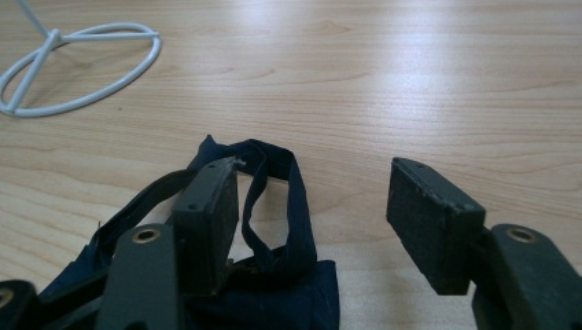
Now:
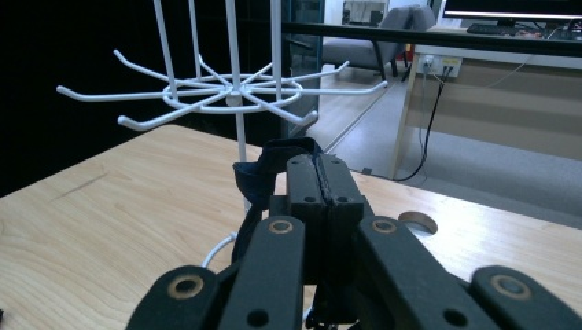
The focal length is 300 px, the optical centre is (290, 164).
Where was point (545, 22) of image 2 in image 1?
out of view
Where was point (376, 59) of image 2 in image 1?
out of view
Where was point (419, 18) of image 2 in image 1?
out of view
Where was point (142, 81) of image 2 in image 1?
out of view
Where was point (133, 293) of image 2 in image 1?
out of view
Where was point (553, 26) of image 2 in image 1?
out of view
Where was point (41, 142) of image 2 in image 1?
out of view
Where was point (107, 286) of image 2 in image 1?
out of view
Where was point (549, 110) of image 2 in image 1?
out of view
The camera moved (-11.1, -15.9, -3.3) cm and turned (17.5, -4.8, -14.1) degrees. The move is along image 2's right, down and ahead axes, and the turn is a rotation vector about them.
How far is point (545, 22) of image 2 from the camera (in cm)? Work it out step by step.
Same point in image 1: out of view, so can't triangulate
Depth by eye ≈ 135.8 cm
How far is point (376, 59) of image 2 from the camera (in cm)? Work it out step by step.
Same point in image 1: out of view, so can't triangulate
Depth by eye ≈ 289.2 cm
